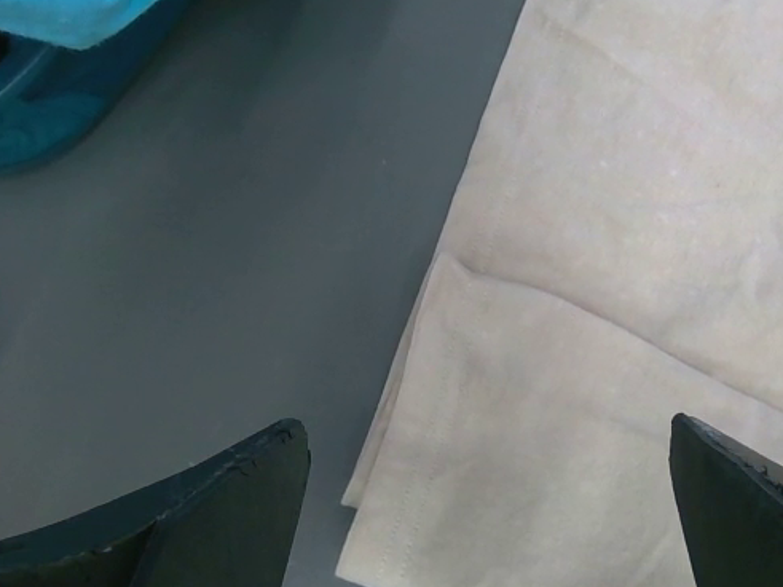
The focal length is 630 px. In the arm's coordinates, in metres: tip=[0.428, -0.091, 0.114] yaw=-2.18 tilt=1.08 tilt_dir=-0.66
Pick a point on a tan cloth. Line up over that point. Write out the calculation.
Tan cloth: at (716, 217)
Where the gripper would land: (465, 452)
Error right in the picture ≈ 0.103 m
Error up in the picture ≈ 0.097 m
Picture right, in the arm's axes = (cos(yaw), sin(yaw)) = (cos(-2.18), sin(-2.18)) = (-0.572, -0.820)
Picture up, in the arm's axes = (-sin(yaw), cos(yaw)) = (0.820, -0.572)
Move = error right × picture right + error up × picture up = 0.103 × (-0.572, -0.820) + 0.097 × (0.820, -0.572) = (0.021, -0.140) m
Target = tip + move = (0.428, -0.091) + (0.021, -0.140) = (0.449, -0.231) m
Distance to move = √(0.021² + (-0.140)²) = 0.142 m
Lined up before moving (within 0.02 m)? 0.142 ≥ 0.02, so no
